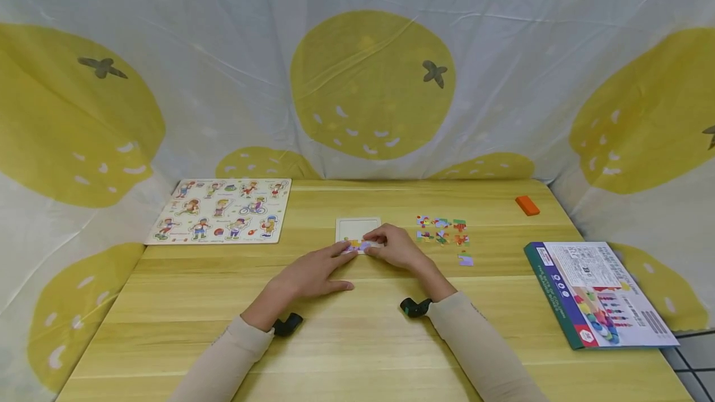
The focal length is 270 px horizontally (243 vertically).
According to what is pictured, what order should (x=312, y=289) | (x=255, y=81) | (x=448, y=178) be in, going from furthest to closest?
1. (x=448, y=178)
2. (x=255, y=81)
3. (x=312, y=289)

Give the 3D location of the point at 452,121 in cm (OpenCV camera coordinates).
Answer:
(20.4, -19.0, 56.3)

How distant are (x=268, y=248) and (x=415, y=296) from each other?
0.339 m

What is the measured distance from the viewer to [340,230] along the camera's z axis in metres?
0.635

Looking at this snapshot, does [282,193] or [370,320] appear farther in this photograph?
[282,193]

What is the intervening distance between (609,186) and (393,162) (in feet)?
1.568

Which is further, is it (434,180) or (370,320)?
(434,180)

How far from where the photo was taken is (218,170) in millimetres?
722

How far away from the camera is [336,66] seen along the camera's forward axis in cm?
48.9

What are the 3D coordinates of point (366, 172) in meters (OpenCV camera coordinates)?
(0.025, -0.085, 0.719)

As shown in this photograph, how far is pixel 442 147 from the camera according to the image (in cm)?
62.3

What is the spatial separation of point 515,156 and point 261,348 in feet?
2.315

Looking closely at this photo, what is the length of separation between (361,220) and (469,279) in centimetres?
28.5

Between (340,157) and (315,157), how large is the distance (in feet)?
0.219

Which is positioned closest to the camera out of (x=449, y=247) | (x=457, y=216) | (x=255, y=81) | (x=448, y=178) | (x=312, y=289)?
(x=312, y=289)

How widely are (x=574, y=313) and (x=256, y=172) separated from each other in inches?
30.89

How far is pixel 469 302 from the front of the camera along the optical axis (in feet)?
1.461

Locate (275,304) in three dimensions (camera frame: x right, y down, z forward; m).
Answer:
(-0.129, 0.182, 0.428)

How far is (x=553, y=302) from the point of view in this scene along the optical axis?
50.2cm

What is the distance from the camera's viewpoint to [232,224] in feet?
2.114

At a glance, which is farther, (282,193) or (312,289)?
(282,193)

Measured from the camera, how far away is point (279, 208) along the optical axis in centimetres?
67.8

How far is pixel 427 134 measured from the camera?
594 millimetres
